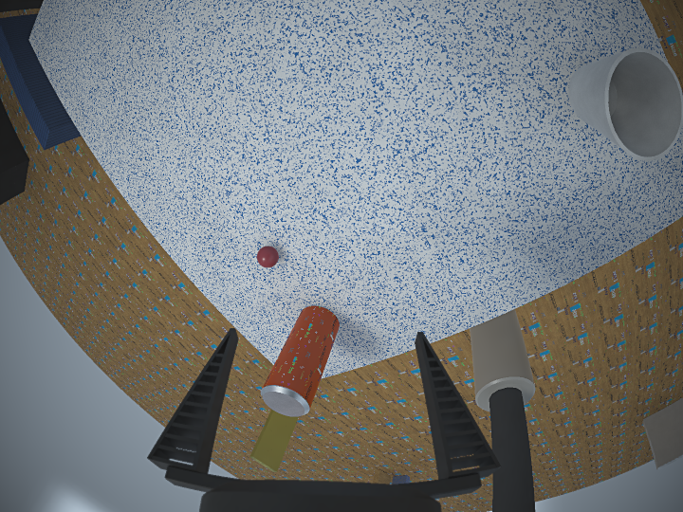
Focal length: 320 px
<question>is the ball at (267, 256) closer than 80 centimetres to the camera
Yes or no?</question>
<answer>yes</answer>
<question>Based on this photo, what's the distance between the ball at (267, 256) and the cup at (631, 101)? Round it. Say it as you would aloud.</question>
<answer>thirty-nine centimetres</answer>
<question>Is point (566, 427) less than 410 centimetres out from the lens? Yes or no?</question>
<answer>yes</answer>
<question>quick check: the can at (301, 362) or the cup at (631, 101) closer to cam?</question>
<answer>the cup</answer>
<question>How far does the camera sit from point (516, 68)? Round it. Say it as you would aloud.</question>
<answer>twenty-one centimetres</answer>
<question>For this image, determine the depth of point (279, 399). Round it. Say it as you would aloud.</question>
<answer>twenty-nine centimetres</answer>
